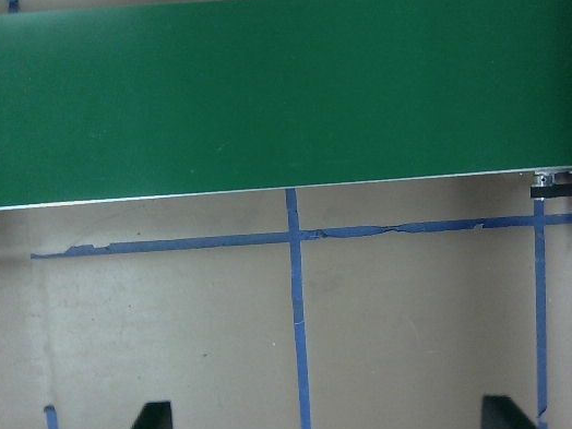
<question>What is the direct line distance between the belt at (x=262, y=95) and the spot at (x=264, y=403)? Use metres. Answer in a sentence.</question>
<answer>It comes to 0.298 m.</answer>
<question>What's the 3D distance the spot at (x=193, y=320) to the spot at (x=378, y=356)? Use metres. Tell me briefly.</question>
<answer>About 0.185 m apart.</answer>
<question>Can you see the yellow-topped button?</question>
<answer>No</answer>
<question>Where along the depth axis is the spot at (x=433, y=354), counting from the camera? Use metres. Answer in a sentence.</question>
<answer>The depth is 0.501 m.</answer>
